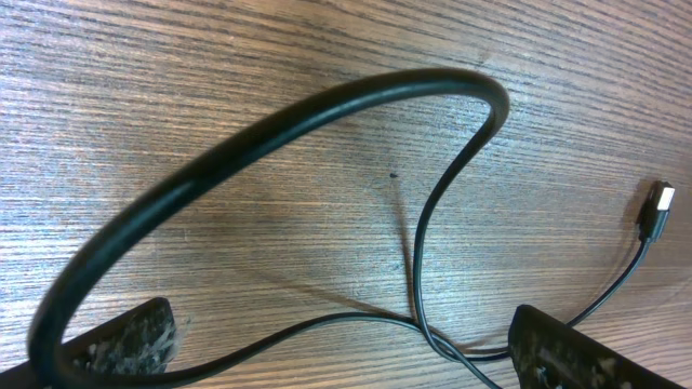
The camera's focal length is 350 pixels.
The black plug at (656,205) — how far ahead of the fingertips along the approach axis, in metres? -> Still 0.095 m.
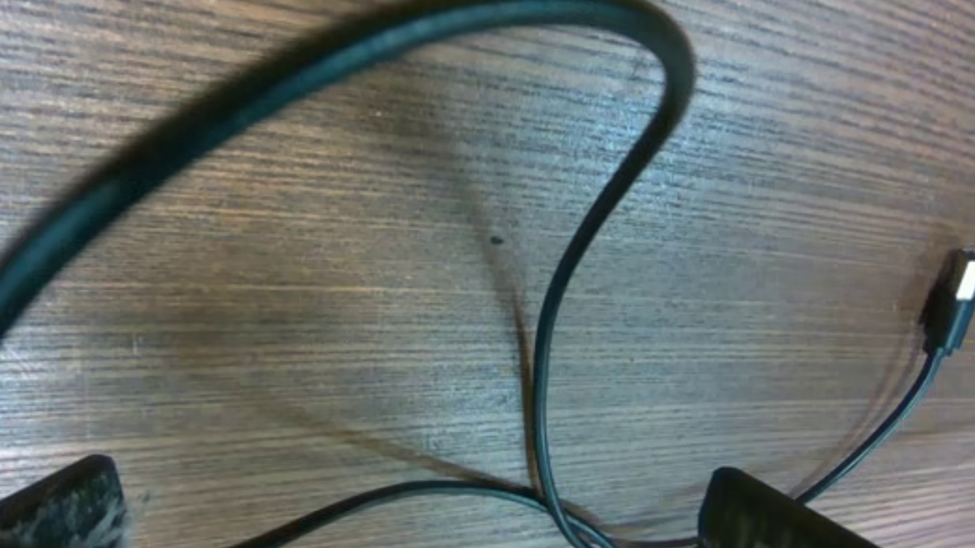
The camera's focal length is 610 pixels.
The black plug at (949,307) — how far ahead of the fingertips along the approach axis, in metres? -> Still 0.095 m.
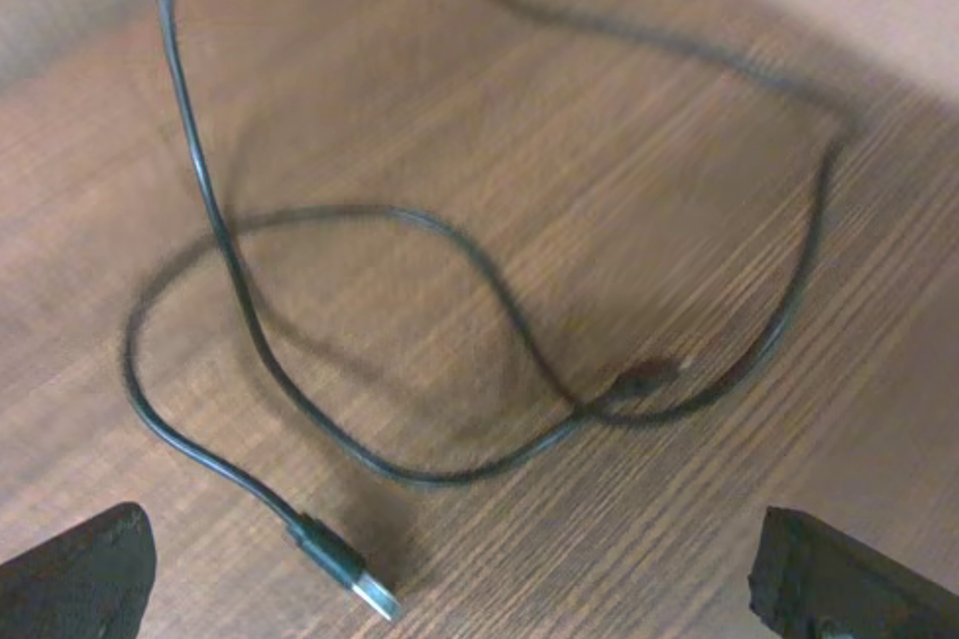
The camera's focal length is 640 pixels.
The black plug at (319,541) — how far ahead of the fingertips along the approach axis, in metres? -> Still 0.049 m.
